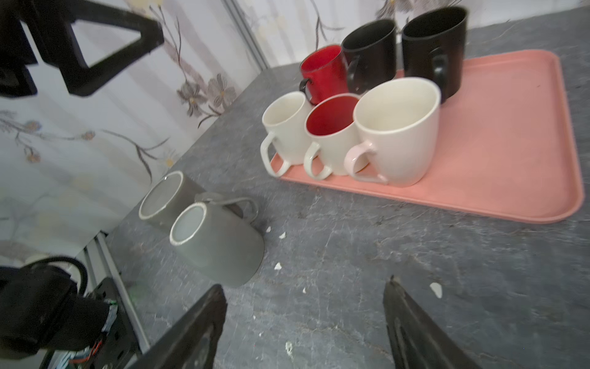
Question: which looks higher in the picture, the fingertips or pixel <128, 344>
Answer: the fingertips

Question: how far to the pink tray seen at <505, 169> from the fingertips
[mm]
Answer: 267

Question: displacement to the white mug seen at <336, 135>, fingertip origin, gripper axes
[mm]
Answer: right 45, then up 15, then forward 190

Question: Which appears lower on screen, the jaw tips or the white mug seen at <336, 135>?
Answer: the jaw tips

